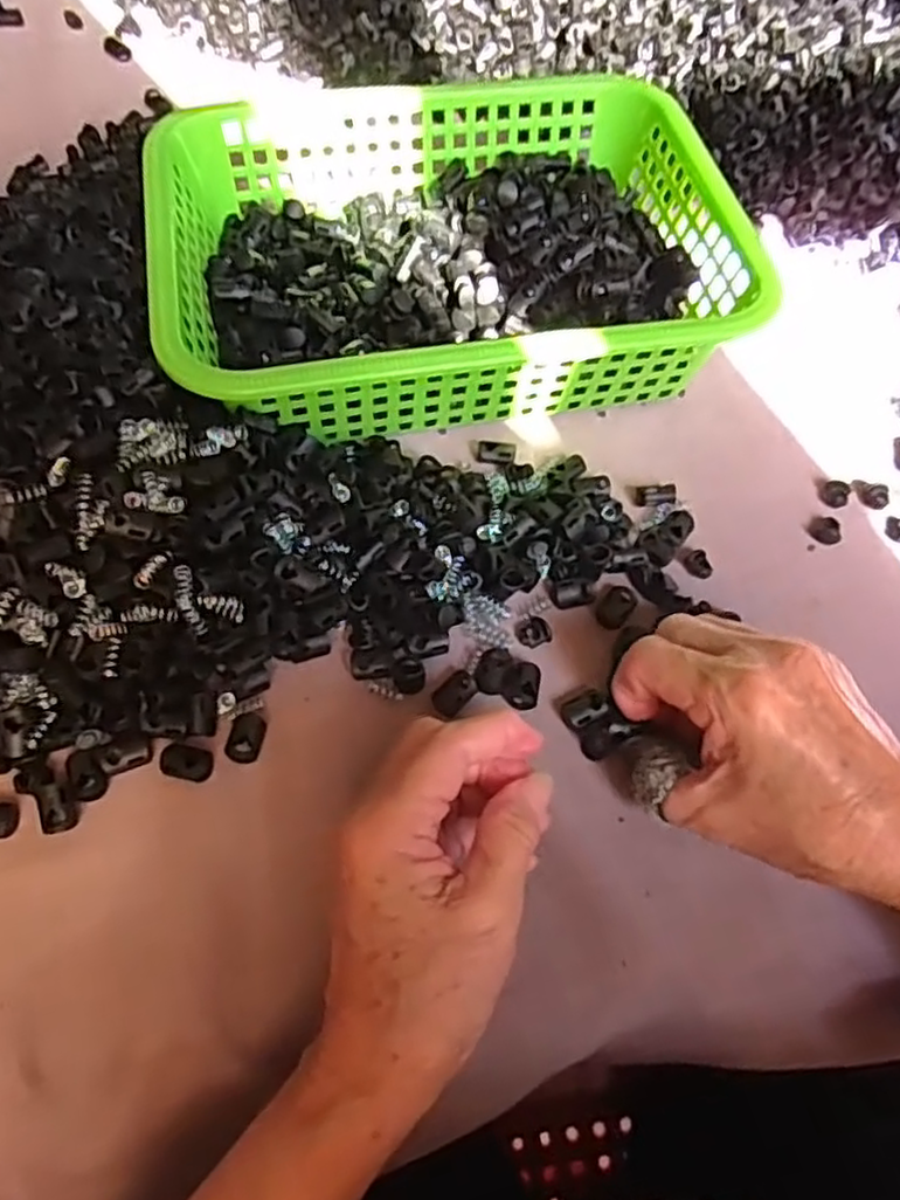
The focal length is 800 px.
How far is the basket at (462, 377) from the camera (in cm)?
43.9
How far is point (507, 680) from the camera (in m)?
0.36
